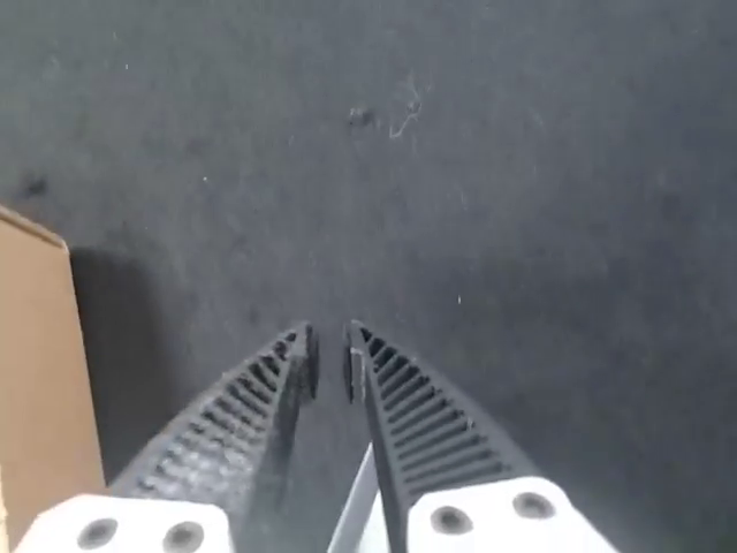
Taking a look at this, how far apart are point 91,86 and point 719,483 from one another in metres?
0.28

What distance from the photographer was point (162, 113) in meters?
0.22

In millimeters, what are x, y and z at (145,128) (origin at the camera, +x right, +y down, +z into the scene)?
(-90, -59, 217)

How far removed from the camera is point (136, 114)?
0.22 m

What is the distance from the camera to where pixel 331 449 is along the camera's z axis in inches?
6.87

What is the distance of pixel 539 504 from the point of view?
0.262 ft

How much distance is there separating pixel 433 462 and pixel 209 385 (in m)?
0.12

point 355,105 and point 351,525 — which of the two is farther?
point 355,105

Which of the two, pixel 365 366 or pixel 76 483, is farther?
pixel 76 483

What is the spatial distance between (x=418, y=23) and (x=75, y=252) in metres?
0.17

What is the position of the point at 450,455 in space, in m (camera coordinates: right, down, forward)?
(0.015, 0.032, 0.089)

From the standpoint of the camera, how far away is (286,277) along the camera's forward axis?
0.631 feet

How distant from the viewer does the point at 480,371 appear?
0.17 m

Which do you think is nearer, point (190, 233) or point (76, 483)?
point (76, 483)

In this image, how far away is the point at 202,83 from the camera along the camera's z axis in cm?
21.9

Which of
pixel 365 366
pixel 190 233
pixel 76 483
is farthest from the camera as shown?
pixel 190 233

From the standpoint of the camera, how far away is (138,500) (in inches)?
3.07

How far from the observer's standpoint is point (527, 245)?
183mm

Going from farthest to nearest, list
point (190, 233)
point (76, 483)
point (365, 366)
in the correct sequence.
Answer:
point (190, 233)
point (76, 483)
point (365, 366)

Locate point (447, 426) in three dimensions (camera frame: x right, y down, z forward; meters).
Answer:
(0.016, 0.029, 0.096)

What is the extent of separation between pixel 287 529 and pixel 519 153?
153 mm

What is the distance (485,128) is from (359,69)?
0.185 feet

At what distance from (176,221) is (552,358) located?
0.15 metres
